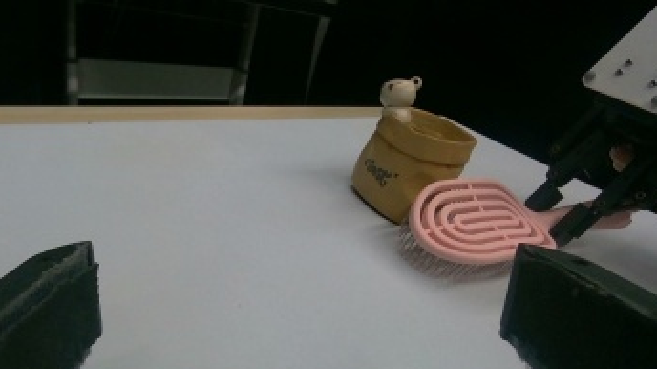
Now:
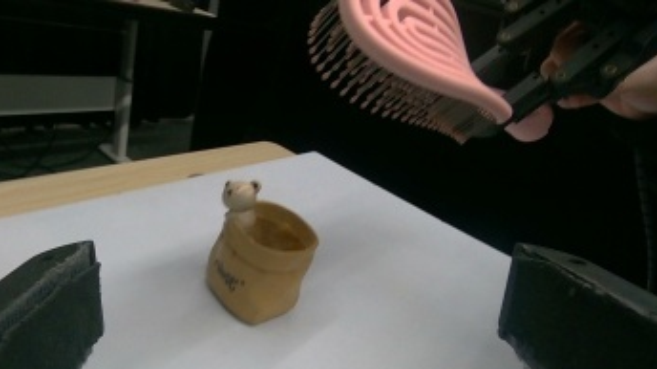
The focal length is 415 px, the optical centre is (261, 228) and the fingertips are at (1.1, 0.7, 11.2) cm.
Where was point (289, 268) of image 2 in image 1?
[448, 160]
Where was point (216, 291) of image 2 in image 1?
[362, 193]
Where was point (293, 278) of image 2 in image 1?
[450, 170]
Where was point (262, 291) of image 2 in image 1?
[416, 184]
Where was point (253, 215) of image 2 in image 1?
[408, 113]
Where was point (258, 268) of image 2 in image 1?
[415, 158]
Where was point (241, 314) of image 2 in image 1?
[387, 211]
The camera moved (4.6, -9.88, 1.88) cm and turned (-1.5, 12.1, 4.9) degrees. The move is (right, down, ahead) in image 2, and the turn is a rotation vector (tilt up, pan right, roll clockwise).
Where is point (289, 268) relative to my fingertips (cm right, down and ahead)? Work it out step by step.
Same point in image 1: (448, 160)
Lens distortion: small
Without the rotation = (448, 160) rotated by (1.5, -12.1, -4.9) degrees = (345, 142)
Parallax in y = 142 - 268 = -126 px
Pixels from centre = 142 - 228 = -86 px
Depth = (focal length × move down - pixels from centre × move ahead) / parallax = (415 × (-9.88) - (-86) × 1.88) / (-126) = (-4100.2 - (-161.68)) / (-126) = -3938.52 / (-126) = 31.3 cm
Right of the camera = (x - centre x) × depth / focal length = (289 - 261) × 31.3 / 415 = 2.1 cm
Down from the camera = (y - centre y) × depth / focal length = (268 - 228) × 31.3 / 415 = 3.0 cm
Offset = (right, down, depth) - fingertips = (2.1, 3.0, 31.3) - (1.1, 0.7, 11.2) = (1.0, 2.3, 20.1) cm
Between the fingers? no
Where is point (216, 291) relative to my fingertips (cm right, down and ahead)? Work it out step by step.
Same point in image 1: (362, 193)
Lens distortion: small
Without the rotation = (362, 193) rotated by (1.5, -12.1, -4.9) degrees = (269, 179)
Parallax in y = 179 - 291 = -112 px
Pixels from centre = 179 - 228 = -49 px
Depth = (focal length × move down - pixels from centre × move ahead) / parallax = (415 × (-9.88) - (-49) × 1.88) / (-112) = (-4100.2 - (-92.12)) / (-112) = -4008.08 / (-112) = 35.8 cm
Right of the camera = (x - centre x) × depth / focal length = (216 - 261) × 35.8 / 415 = -3.9 cm
Down from the camera = (y - centre y) × depth / focal length = (291 - 228) × 35.8 / 415 = 5.4 cm
Offset = (right, down, depth) - fingertips = (-3.9, 5.4, 35.8) - (1.1, 0.7, 11.2) = (-5.0, 4.7, 24.6) cm
Between the fingers? no
